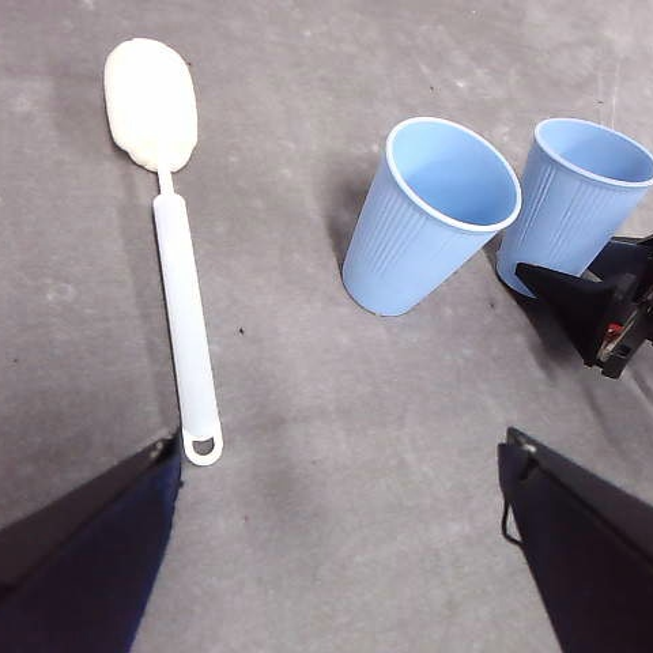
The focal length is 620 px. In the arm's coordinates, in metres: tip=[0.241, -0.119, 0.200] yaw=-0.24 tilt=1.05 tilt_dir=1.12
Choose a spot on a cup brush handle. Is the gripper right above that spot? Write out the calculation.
Cup brush handle: pixel (200, 418)
Spot straight below the gripper: (198, 632)
Error right in the image: about -0.015 m
Error up in the image: about 0.095 m
Image right, in the arm's axes = (cos(yaw), sin(yaw)) = (cos(-0.24), sin(-0.24)) = (0.971, -0.238)
Image up, in the arm's axes = (-sin(yaw), cos(yaw)) = (0.238, 0.971)
Move = error right * image right + error up * image up = -0.015 * (0.971, -0.238) + 0.095 * (0.238, 0.971) = (0.008, 0.096) m
Target = tip + move = (0.241, -0.119) + (0.008, 0.096) = (0.249, -0.023) m
Distance to move = sqrt(0.008^2 + 0.096^2) = 0.096 m
Lined up (within 0.02 m)? 0.096 >= 0.02, so no
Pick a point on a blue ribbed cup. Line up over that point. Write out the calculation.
Blue ribbed cup: pixel (445, 191)
Spot straight below the gripper: (198, 632)
Error right in the image: about 0.109 m
Error up in the image: about 0.249 m
Image right, in the arm's axes = (cos(yaw), sin(yaw)) = (cos(-0.24), sin(-0.24)) = (0.971, -0.238)
Image up, in the arm's axes = (-sin(yaw), cos(yaw)) = (0.238, 0.971)
Move = error right * image right + error up * image up = 0.109 * (0.971, -0.238) + 0.249 * (0.238, 0.971) = (0.165, 0.216) m
Target = tip + move = (0.241, -0.119) + (0.165, 0.216) = (0.406, 0.097) m
Distance to move = sqrt(0.165^2 + 0.216^2) = 0.272 m
Lined up before the move (within 0.02 m)? 0.272 >= 0.02, so no
